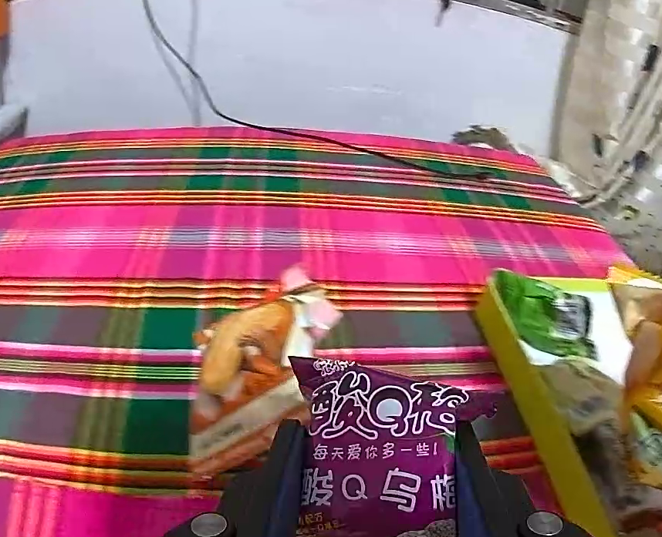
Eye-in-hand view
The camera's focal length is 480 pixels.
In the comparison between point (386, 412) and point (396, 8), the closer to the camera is point (386, 412).
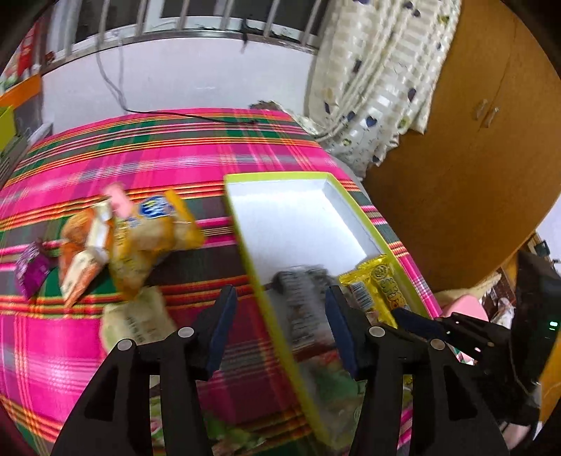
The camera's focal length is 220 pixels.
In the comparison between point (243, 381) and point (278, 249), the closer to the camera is point (243, 381).
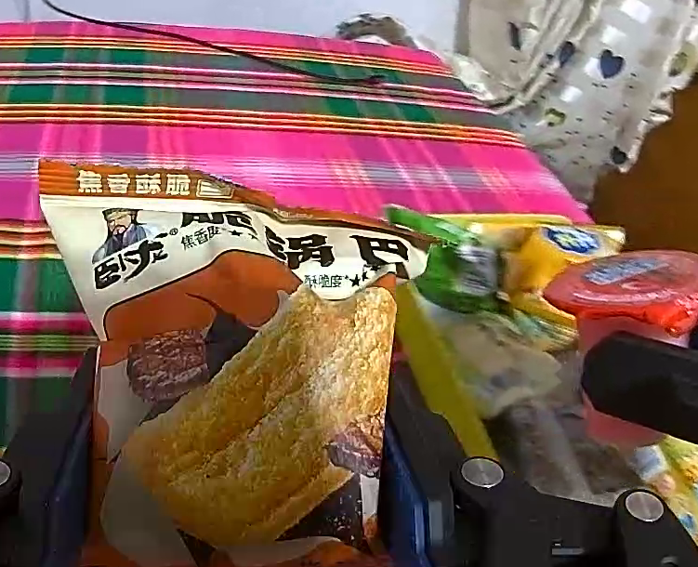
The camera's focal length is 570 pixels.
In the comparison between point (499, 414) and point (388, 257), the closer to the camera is point (388, 257).
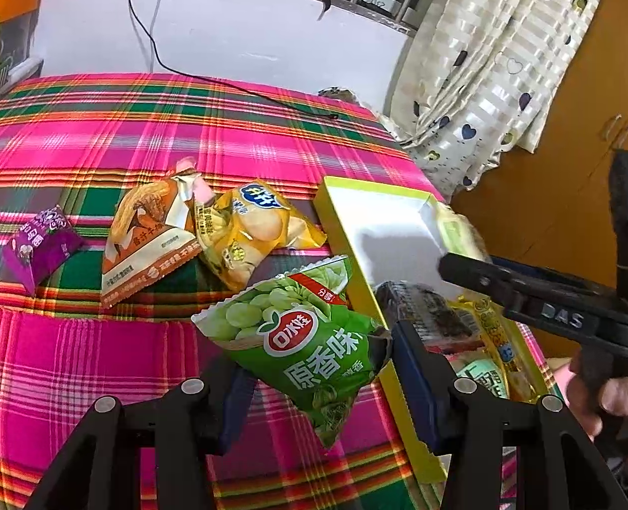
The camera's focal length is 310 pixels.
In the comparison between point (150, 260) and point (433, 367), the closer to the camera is point (433, 367).
